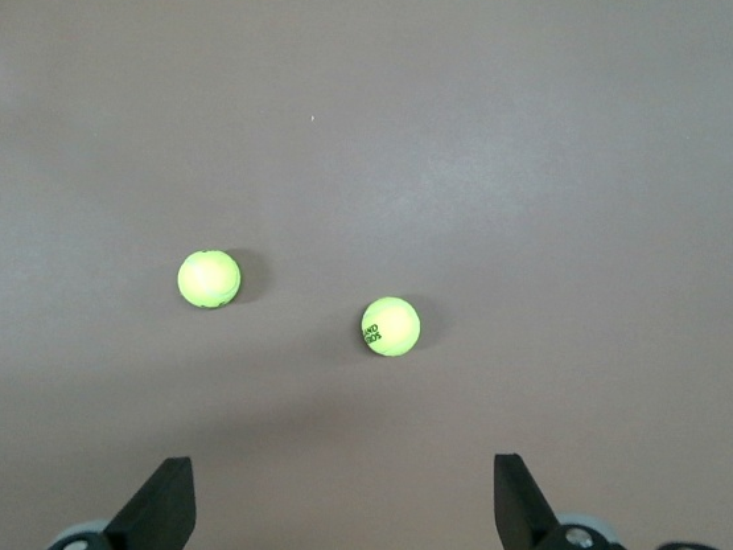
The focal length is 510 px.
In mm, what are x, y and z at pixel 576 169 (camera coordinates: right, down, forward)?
(254, -127, 610)

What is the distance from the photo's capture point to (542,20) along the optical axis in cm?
60.2

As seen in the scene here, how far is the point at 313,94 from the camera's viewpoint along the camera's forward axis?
0.612 meters

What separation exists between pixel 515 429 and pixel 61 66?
2.311 ft

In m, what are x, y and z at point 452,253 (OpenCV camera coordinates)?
(0.104, -0.026, 0.618)

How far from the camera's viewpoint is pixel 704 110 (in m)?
0.602

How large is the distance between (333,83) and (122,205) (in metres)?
0.294

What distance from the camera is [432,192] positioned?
2.018 ft

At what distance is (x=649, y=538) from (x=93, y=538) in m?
0.727

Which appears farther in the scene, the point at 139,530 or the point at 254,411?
the point at 254,411

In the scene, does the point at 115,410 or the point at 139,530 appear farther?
the point at 115,410

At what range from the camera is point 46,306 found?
630mm

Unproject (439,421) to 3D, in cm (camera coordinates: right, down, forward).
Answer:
(9.0, 18.1, 63.0)

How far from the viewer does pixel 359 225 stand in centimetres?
61.9

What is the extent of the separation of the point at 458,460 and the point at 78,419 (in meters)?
0.476

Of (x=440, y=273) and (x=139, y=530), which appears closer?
(x=139, y=530)

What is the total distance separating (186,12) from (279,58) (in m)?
0.122

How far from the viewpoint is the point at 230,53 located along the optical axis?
24.05 inches

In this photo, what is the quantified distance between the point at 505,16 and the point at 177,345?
0.560m

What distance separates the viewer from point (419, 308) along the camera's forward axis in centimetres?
62.3

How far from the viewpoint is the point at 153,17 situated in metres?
0.610
